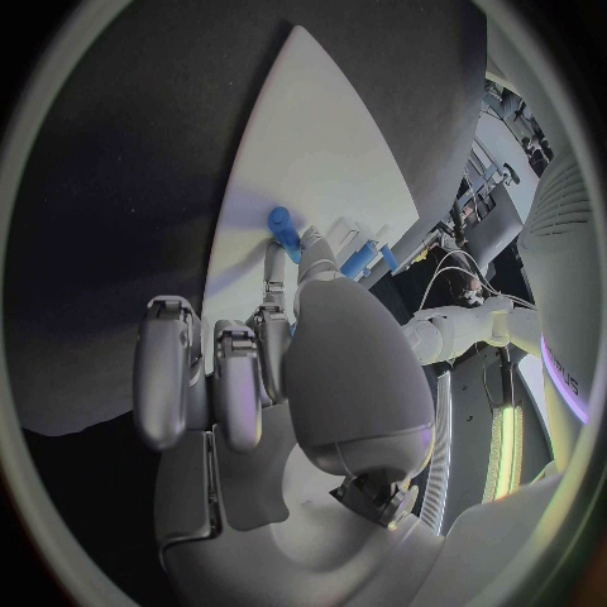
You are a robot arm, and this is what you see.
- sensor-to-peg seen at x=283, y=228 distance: 9.8 centimeters.
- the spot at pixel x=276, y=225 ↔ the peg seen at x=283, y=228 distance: 0.5 centimeters.
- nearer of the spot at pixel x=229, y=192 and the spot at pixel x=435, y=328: The spot at pixel x=229, y=192.
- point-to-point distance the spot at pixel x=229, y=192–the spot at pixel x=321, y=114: 5.5 centimeters.
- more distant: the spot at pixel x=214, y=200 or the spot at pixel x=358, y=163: The spot at pixel x=358, y=163.
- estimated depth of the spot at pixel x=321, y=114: 6.3 centimeters.
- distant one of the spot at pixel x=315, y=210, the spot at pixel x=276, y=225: The spot at pixel x=315, y=210.
